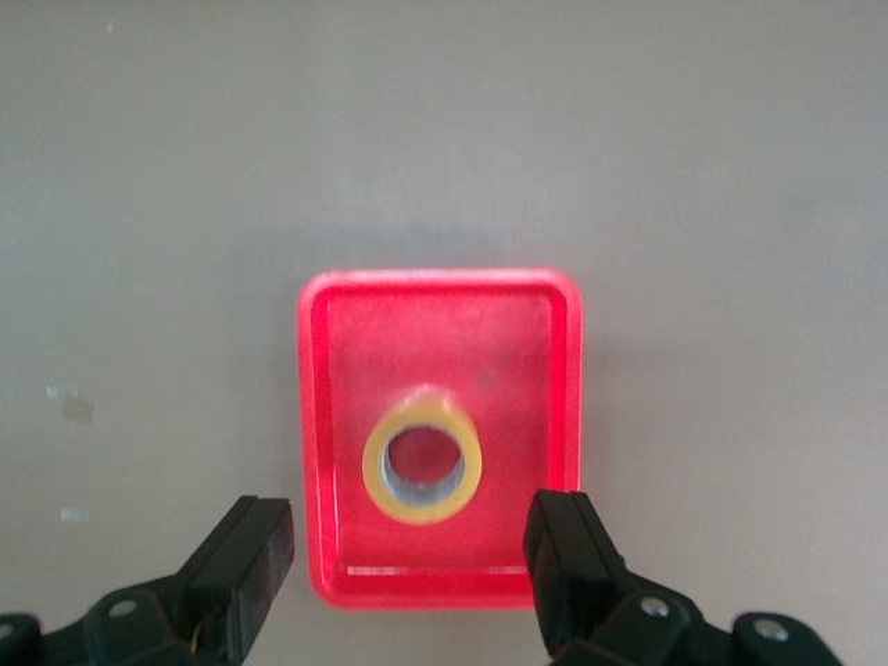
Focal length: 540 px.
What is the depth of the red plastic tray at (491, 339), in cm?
53.2
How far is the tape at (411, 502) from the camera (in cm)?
50.5
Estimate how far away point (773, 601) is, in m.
0.55
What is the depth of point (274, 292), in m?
0.53
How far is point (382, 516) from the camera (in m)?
0.55
